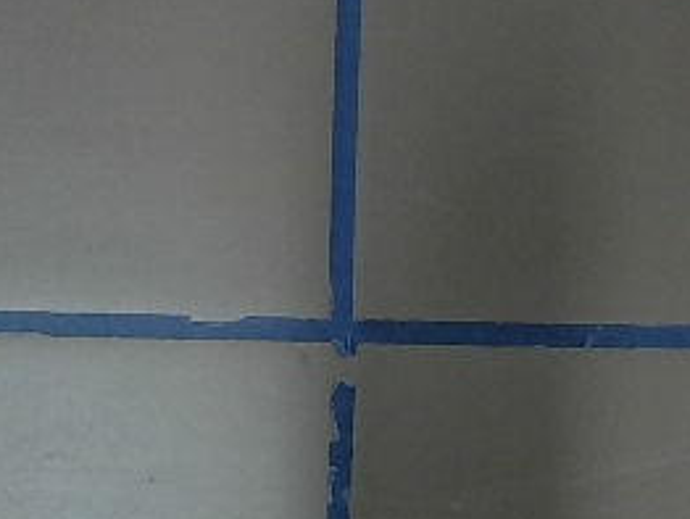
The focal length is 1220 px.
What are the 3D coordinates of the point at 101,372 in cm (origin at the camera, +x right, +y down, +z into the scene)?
(-10.1, 4.7, 50.1)

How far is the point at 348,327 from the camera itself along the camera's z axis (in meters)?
0.51

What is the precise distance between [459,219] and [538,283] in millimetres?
42

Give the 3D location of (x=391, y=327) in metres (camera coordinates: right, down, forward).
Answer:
(0.019, 0.029, 0.508)

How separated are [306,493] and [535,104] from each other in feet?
0.61

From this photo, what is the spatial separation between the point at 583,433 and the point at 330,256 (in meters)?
0.13

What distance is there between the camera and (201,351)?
50.3 centimetres

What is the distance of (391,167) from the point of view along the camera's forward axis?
50.5cm

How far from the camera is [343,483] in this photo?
510 mm

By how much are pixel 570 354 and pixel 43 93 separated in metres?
0.24

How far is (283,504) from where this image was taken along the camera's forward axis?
0.51 metres

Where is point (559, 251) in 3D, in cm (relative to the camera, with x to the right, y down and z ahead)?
(8.9, -0.3, 51.1)

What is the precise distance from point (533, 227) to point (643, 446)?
104 millimetres

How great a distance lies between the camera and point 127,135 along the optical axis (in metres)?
0.50

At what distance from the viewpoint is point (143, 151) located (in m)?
0.50

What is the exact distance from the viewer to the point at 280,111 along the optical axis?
50.1 cm

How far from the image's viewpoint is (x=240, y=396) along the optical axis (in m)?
0.51

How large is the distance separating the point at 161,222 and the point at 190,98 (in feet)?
0.17
